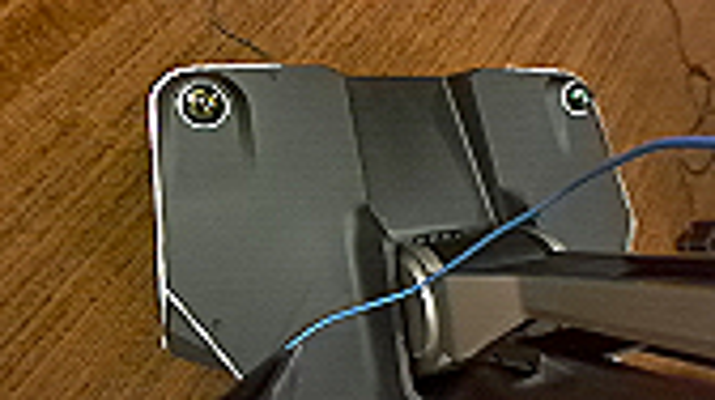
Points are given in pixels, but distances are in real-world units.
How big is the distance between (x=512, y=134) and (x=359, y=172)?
0.820ft

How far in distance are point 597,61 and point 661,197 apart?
0.434 metres

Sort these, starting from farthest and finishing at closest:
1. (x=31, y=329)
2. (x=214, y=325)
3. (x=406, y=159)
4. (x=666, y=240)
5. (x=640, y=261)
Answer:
1. (x=666, y=240)
2. (x=31, y=329)
3. (x=406, y=159)
4. (x=214, y=325)
5. (x=640, y=261)

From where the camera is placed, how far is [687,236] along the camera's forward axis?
112.5 cm

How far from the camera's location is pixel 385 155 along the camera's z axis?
1.646 feet

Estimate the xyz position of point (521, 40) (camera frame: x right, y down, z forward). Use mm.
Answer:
(422, -412, 993)

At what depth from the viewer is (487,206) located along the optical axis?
545 millimetres

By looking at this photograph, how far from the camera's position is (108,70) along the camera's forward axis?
657 mm

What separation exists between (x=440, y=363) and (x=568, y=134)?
413 millimetres

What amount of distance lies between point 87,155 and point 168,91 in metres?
0.334

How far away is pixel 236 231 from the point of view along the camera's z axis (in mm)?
401

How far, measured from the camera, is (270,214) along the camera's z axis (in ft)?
1.358

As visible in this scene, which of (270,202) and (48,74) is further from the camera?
(48,74)

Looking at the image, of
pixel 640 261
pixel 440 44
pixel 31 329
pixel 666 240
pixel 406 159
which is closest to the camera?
pixel 640 261

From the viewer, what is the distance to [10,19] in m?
0.618

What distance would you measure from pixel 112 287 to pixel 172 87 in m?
0.393

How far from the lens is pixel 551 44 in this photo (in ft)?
3.368

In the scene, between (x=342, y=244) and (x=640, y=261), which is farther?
(x=342, y=244)

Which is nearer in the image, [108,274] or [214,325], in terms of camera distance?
[214,325]

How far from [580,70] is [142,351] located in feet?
3.972

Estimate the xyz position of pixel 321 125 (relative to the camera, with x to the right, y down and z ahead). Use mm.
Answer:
(-42, -87, 450)

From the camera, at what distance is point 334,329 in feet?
1.233

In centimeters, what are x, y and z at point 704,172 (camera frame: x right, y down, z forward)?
(106.7, -8.6, 118.4)
